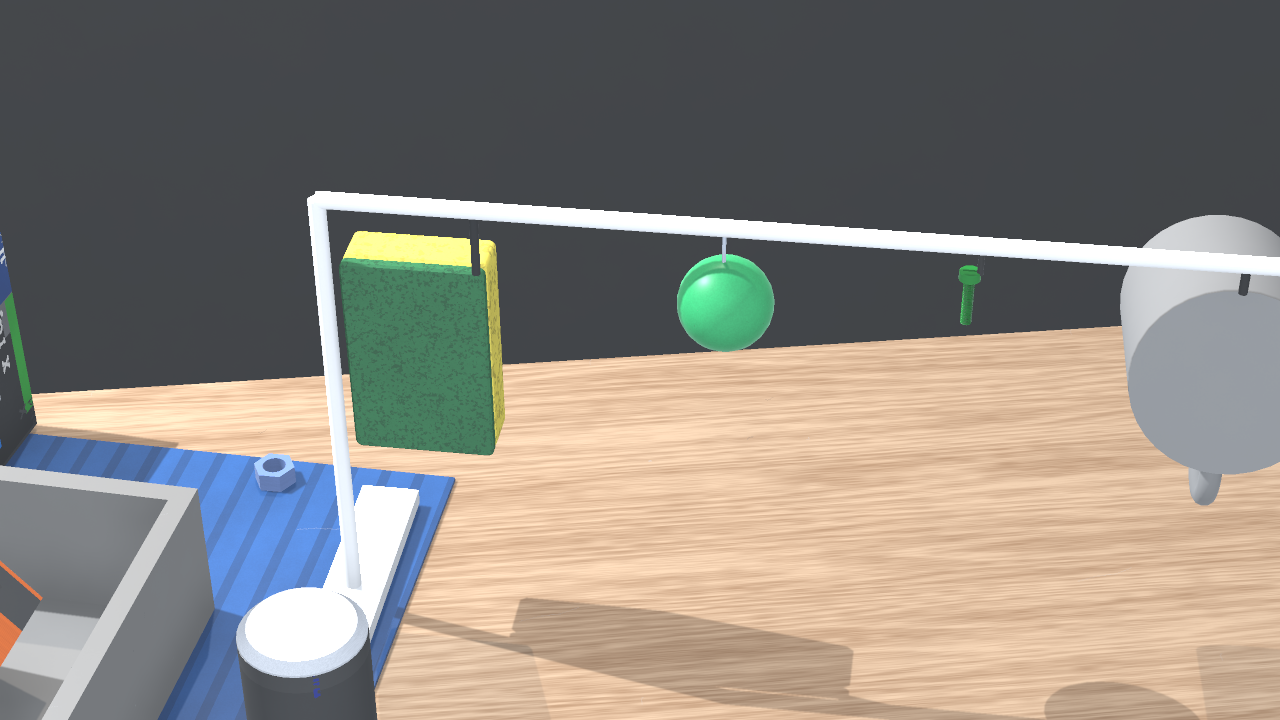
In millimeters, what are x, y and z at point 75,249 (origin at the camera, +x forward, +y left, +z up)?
(1528, 377, 74)

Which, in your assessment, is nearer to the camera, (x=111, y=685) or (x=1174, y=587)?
(x=111, y=685)

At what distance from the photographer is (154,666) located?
1.057 m

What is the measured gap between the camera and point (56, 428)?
1.260 m

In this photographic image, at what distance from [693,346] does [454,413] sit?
0.581 metres

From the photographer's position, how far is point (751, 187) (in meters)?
1.555

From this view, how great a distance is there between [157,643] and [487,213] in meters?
0.258

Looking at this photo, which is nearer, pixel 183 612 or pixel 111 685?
pixel 111 685

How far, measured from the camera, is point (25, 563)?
1.124 metres

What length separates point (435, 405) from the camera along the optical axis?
1.058 metres

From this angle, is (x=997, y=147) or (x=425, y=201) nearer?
(x=425, y=201)

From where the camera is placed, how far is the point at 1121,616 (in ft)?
3.703

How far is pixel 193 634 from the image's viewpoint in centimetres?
110.5

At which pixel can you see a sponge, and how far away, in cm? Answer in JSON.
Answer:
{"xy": [423, 343], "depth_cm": 103.9}

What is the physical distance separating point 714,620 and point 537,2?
1.635 ft

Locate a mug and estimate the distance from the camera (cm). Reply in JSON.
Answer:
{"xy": [1206, 354], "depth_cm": 97.8}

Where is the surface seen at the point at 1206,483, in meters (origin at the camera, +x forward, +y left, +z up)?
(1.022, -0.253, -0.055)

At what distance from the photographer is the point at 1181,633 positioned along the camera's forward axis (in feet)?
3.669

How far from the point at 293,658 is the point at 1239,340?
0.417m
